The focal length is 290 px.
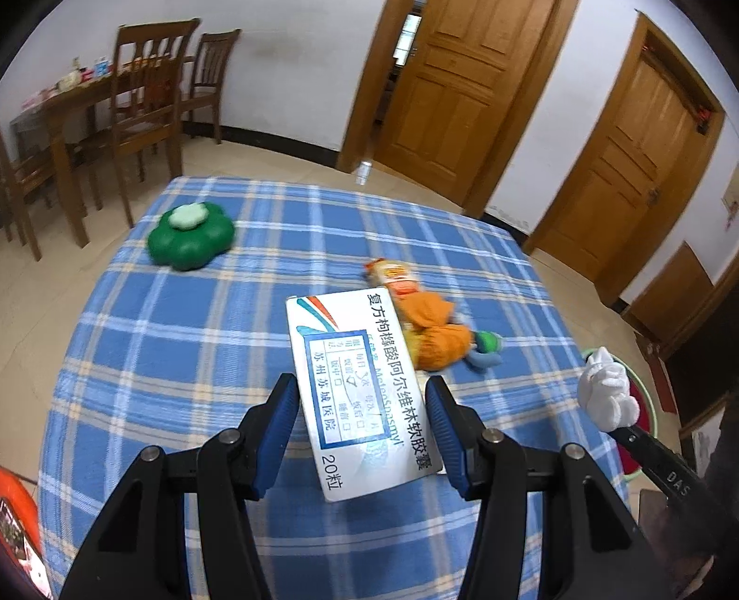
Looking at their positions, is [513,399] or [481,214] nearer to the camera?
[513,399]

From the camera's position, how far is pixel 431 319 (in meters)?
0.228

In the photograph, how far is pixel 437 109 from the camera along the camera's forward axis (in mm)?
1561

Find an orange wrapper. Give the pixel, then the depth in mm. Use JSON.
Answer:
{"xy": [429, 334], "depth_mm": 221}

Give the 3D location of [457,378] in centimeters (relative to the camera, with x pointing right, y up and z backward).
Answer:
(7.5, -6.7, -23.1)

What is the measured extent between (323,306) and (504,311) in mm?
255

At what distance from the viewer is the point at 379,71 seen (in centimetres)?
127.2

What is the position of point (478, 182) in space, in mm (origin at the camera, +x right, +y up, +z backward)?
(685, 739, -1613)

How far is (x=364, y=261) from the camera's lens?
0.985 feet

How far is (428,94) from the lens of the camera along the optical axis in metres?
1.531

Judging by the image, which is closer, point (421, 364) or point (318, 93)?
point (421, 364)

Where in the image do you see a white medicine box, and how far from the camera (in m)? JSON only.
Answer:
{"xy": [358, 393], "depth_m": 0.109}

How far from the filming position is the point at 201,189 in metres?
0.321

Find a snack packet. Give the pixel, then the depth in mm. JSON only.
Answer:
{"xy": [392, 278], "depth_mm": 261}

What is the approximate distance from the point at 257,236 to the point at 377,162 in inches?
77.88

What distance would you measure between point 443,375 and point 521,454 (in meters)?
0.167

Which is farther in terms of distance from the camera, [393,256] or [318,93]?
[318,93]

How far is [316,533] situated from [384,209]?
0.375m

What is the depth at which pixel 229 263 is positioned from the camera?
0.249 m

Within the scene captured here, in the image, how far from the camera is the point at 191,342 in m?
0.187

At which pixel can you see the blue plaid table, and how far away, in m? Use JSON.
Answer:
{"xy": [180, 352], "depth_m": 0.178}
